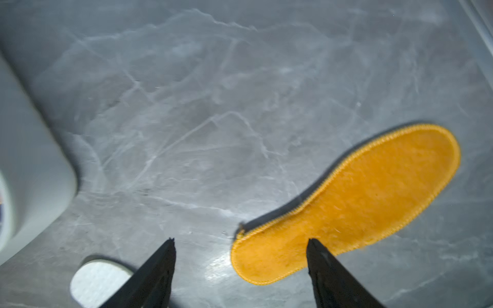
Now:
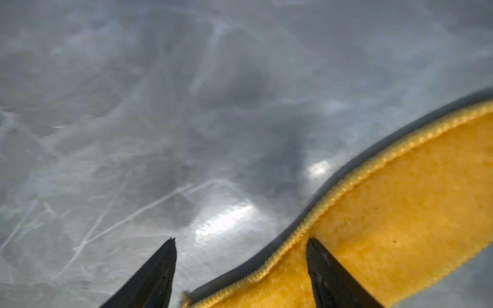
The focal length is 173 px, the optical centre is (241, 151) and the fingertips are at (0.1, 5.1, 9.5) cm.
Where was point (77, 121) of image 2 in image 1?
[167, 84]
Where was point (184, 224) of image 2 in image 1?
[212, 141]
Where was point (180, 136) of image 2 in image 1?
[214, 88]
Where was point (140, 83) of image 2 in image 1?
[199, 65]
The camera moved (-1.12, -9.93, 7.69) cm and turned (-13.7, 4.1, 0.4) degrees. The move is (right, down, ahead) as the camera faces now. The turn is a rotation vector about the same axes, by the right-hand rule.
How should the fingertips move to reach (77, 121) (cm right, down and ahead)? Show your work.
Same point in image 1: (167, 84)
Lens distortion: small, but non-square pixels can throw off triangulation
Estimated depth ≈ 8.9 cm
Right of the camera = (x - centre x) × depth / focal length = (77 - 241) × 8.9 / 173 = -8.4 cm
Down from the camera = (y - centre y) × depth / focal length = (121 - 151) × 8.9 / 173 = -1.5 cm
From the fingertips = (right, down, depth) - fingertips = (-8.4, -1.5, 8.9) - (0.1, 5.1, 9.5) = (-8.5, -6.6, -0.6) cm
Would the fingertips close on that exact spot? no
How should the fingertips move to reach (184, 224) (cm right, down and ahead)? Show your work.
Same point in image 1: (212, 141)
Lens distortion: small
Corrected for the turn = (212, 141) rotated by (13.7, -4.1, -0.4) degrees = (197, 98)
Parallax in y = 98 - 224 = -126 px
Pixels from centre = 98 - 151 = -53 px
Depth = (focal length × move down - pixels from centre × move ahead) / parallax = (173 × (-9.93) - (-53) × 7.69) / (-126) = (-1717.89 - (-407.57)) / (-126) = -1310.32 / (-126) = 10.4 cm
Right of the camera ≈ -3.4 cm
Down from the camera ≈ 4.1 cm
From the fingertips = (right, down, depth) - fingertips = (-3.4, 4.1, 10.4) - (0.1, 5.1, 9.5) = (-3.5, -1.0, 0.9) cm
Would the fingertips close on that exact spot? maybe
